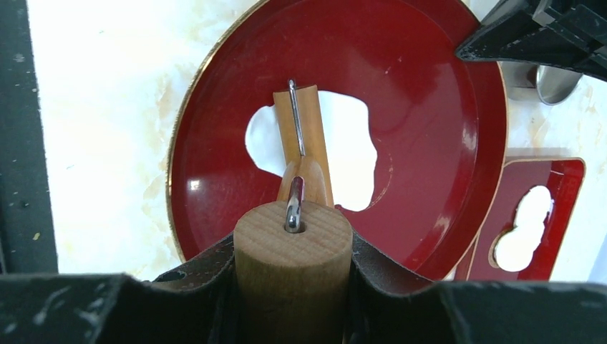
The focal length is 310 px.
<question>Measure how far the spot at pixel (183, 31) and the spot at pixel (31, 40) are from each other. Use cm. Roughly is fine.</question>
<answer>8</answer>
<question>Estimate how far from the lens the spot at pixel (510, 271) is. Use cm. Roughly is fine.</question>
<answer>39</answer>
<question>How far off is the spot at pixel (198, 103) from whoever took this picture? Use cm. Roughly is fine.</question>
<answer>20</answer>
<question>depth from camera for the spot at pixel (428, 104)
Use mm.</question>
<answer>273</answer>
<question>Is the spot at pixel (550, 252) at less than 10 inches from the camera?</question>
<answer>No</answer>
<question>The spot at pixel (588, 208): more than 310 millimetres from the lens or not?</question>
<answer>Yes</answer>
